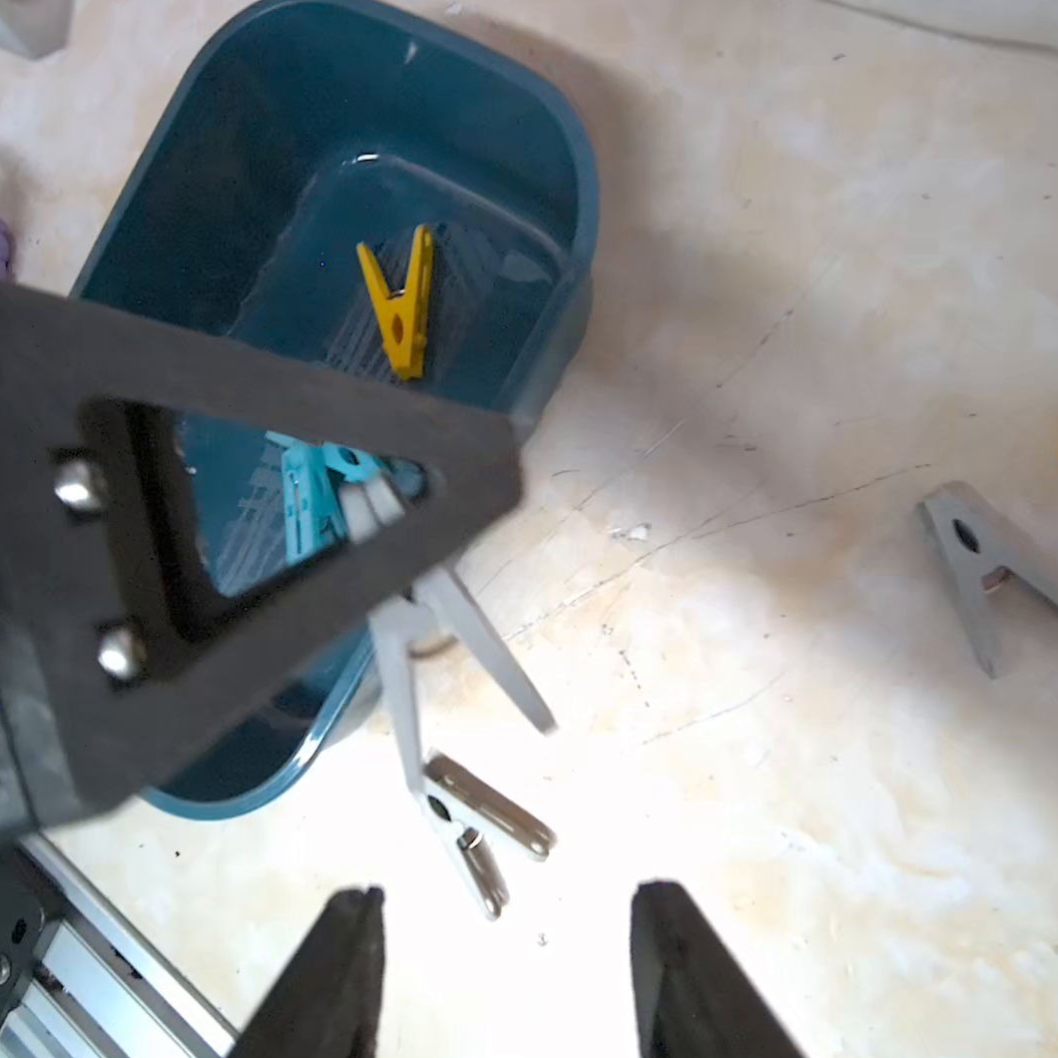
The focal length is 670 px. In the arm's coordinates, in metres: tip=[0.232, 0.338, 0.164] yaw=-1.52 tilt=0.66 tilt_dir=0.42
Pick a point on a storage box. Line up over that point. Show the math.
Storage box: pixel (581, 208)
Spot straight below the gripper: (626, 779)
Error right in the image ≈ -0.003 m
Error up in the image ≈ 0.156 m
Image right, in the arm's axes = (cos(yaw), sin(yaw)) = (cos(-1.52), sin(-1.52)) = (0.051, -0.999)
Image up, in the arm's axes = (-sin(yaw), cos(yaw)) = (0.999, 0.051)
Move = error right * image right + error up * image up = -0.003 * (0.051, -0.999) + 0.156 * (0.999, 0.051) = (0.156, 0.011) m
New position = tip + move = (0.232, 0.338) + (0.156, 0.011) = (0.388, 0.349) m
Length of the move = sqrt(0.156^2 + 0.011^2) = 0.156 m
Already lined up (within 0.02 m)? 0.156 >= 0.02, so no
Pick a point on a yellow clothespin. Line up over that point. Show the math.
Yellow clothespin: pixel (399, 301)
Spot straight below the gripper: (626, 779)
Error right in the image ≈ -0.081 m
Error up in the image ≈ 0.166 m
Image right, in the arm's axes = (cos(yaw), sin(yaw)) = (cos(-1.52), sin(-1.52)) = (0.051, -0.999)
Image up, in the arm's axes = (-sin(yaw), cos(yaw)) = (0.999, 0.051)
Move = error right * image right + error up * image up = -0.081 * (0.051, -0.999) + 0.166 * (0.999, 0.051) = (0.162, 0.089) m
New position = tip + move = (0.232, 0.338) + (0.162, 0.089) = (0.394, 0.427) m
Length of the move = sqrt(0.162^2 + 0.089^2) = 0.185 m
Already lined up (within 0.02 m)? 0.185 >= 0.02, so no
